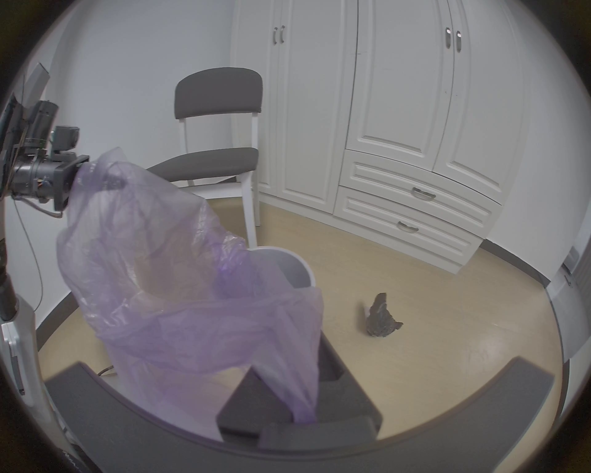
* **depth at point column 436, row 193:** 53.3 centimeters.
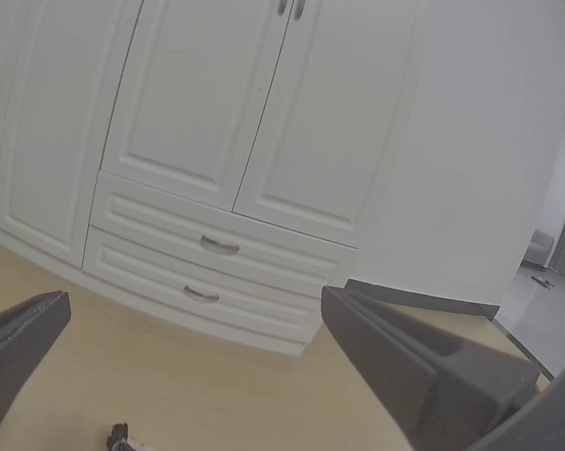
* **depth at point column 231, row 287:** 83.7 centimeters.
